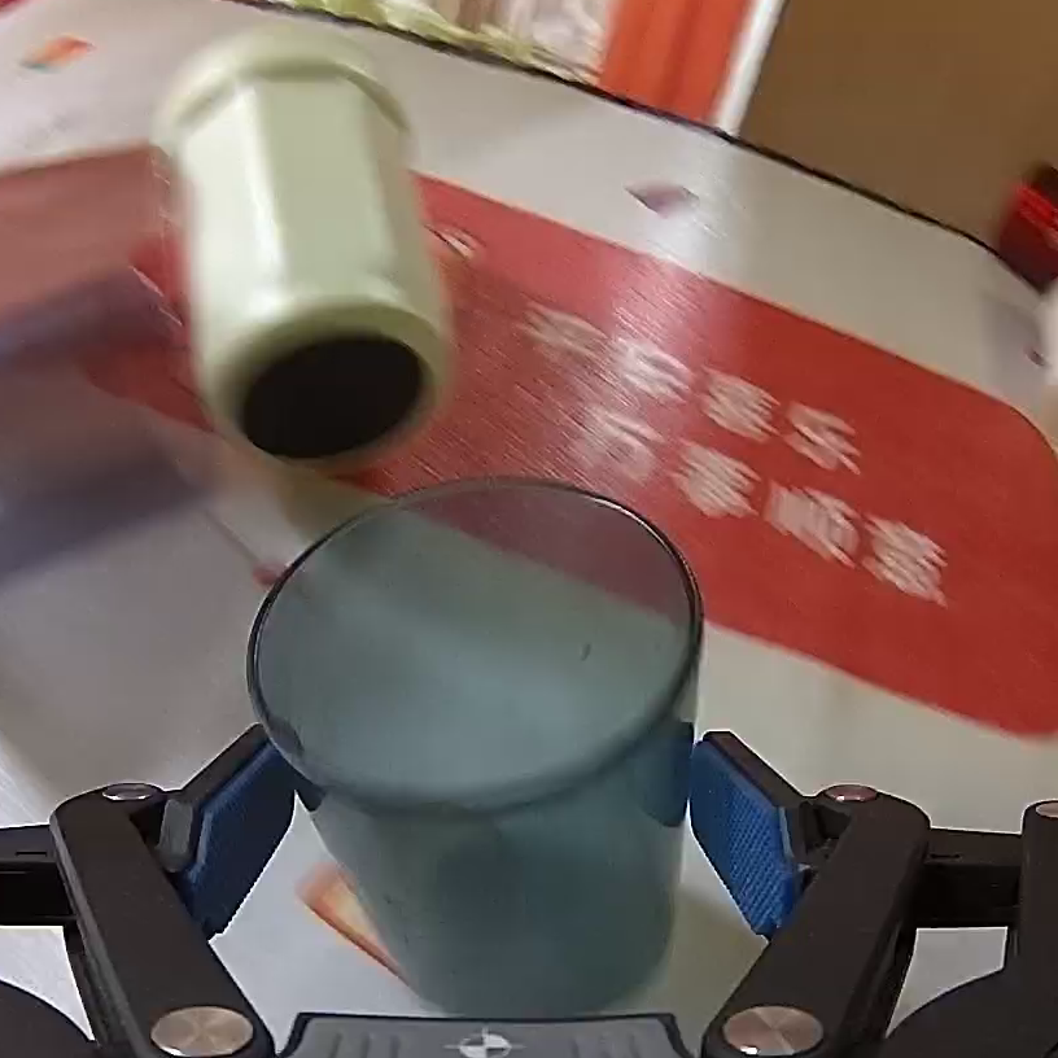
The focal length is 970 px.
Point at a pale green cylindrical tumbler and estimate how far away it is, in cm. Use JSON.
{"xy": [307, 272], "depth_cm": 24.3}
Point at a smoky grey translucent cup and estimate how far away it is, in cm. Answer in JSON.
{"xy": [8, 457], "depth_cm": 21.7}
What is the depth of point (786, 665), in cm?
27.4
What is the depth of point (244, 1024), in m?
0.061
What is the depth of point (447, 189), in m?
0.408
